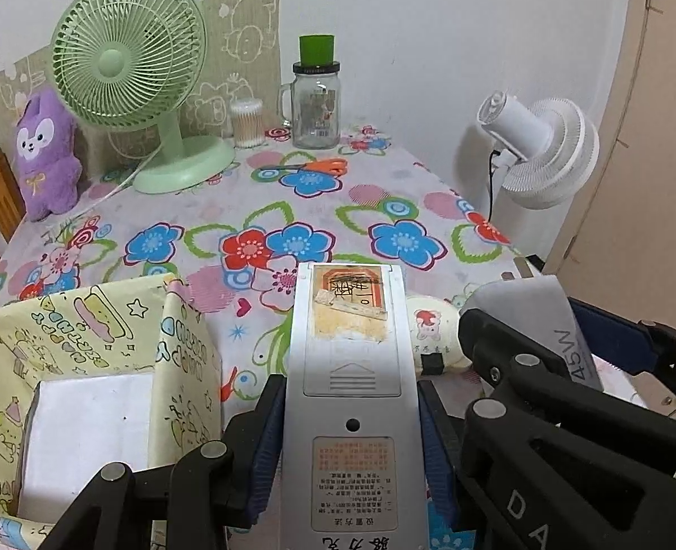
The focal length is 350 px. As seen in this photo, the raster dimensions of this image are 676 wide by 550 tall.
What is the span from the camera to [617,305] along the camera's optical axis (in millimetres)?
986

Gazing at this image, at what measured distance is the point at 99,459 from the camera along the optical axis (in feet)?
0.595

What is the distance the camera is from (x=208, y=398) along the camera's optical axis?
0.190 metres

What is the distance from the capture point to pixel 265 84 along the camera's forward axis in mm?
567

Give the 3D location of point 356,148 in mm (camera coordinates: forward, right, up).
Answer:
(547, 29, 210)

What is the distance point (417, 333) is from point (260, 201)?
0.267 meters

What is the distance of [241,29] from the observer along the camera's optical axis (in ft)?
1.572

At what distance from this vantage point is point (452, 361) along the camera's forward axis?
0.251 meters

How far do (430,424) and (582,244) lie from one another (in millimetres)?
1378

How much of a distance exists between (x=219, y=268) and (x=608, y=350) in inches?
12.92

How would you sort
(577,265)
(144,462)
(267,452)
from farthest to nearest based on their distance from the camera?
(577,265), (144,462), (267,452)

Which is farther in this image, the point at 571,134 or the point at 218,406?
the point at 571,134

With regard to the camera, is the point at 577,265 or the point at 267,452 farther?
the point at 577,265

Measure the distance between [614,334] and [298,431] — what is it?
0.408ft

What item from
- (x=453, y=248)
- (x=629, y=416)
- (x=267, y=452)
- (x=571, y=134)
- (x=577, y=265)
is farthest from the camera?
(x=577, y=265)

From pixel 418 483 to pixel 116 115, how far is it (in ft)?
1.553

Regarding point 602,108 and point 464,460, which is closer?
point 464,460

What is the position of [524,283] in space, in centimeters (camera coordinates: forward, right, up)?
(12.8, 7.7, -0.3)

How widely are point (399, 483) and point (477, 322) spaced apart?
0.063 m

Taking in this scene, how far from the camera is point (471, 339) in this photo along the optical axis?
12.1 cm

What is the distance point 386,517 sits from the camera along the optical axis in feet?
0.267

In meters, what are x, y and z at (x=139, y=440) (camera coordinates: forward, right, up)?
(0.197, -0.143, -0.115)

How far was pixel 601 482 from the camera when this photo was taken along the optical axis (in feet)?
0.126
